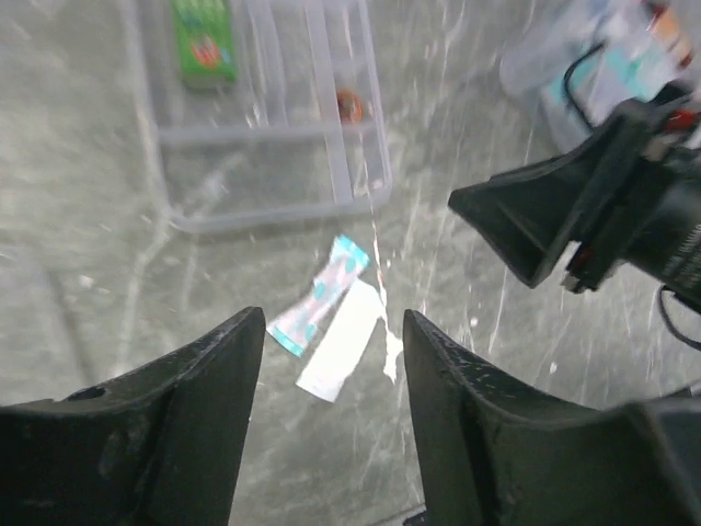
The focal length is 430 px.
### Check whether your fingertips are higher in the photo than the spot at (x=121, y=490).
yes

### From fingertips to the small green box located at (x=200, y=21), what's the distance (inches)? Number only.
8.3

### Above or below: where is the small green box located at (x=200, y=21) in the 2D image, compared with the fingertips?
above

